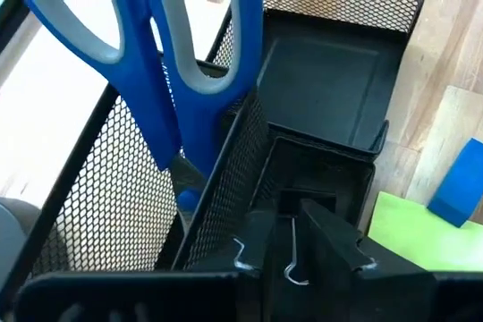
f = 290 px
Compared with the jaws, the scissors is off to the left.
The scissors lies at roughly 0.11 m from the camera.
